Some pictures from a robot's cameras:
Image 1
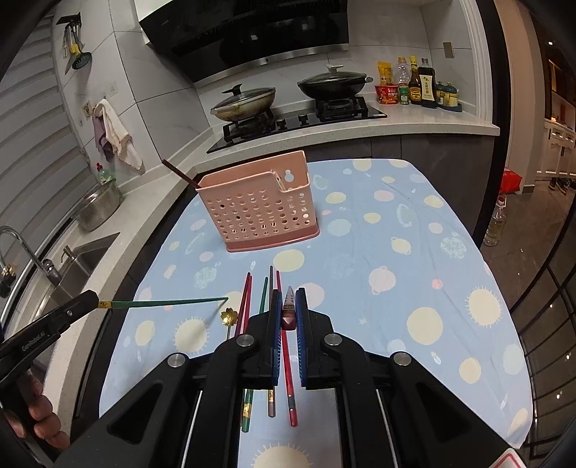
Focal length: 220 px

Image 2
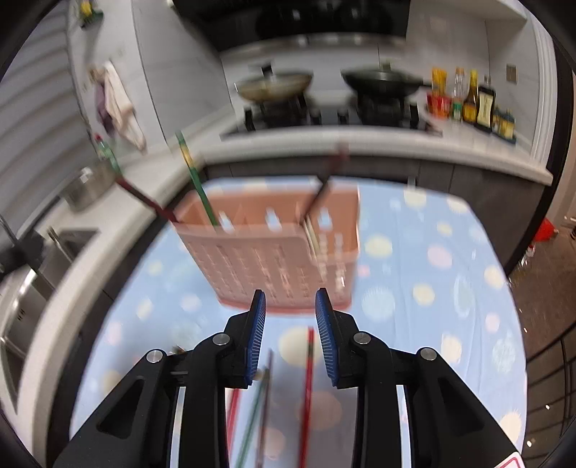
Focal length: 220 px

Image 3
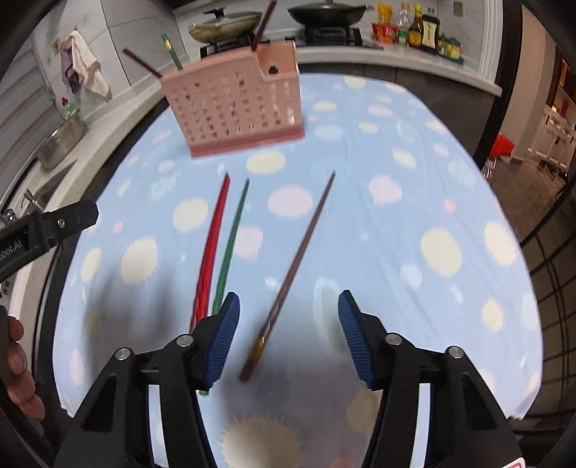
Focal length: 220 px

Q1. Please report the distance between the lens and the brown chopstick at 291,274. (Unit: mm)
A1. 198

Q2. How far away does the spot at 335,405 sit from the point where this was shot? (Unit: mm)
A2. 134

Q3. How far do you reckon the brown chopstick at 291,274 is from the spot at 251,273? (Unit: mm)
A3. 37

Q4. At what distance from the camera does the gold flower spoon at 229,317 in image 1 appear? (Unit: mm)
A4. 312

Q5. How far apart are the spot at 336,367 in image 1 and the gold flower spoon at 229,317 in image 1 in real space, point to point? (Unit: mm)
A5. 277

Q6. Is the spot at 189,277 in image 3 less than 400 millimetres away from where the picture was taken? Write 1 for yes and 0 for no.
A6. 1

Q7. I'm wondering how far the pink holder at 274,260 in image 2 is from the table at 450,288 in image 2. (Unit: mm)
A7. 264

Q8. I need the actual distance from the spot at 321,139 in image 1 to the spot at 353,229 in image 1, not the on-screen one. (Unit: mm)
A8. 455

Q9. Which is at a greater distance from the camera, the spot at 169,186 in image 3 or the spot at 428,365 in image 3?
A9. spot at 169,186 in image 3

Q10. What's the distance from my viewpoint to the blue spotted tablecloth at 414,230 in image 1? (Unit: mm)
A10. 359

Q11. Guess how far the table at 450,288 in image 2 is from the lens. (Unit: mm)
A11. 262

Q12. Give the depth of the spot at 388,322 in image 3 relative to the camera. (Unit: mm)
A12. 164

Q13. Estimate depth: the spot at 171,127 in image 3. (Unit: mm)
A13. 407

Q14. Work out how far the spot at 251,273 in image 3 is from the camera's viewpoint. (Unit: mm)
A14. 203

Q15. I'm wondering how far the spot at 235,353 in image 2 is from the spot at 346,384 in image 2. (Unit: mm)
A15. 42

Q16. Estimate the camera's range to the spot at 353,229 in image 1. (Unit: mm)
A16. 400

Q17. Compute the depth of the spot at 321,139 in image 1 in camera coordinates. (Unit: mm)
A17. 710

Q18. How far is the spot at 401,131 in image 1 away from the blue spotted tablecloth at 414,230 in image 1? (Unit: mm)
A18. 507

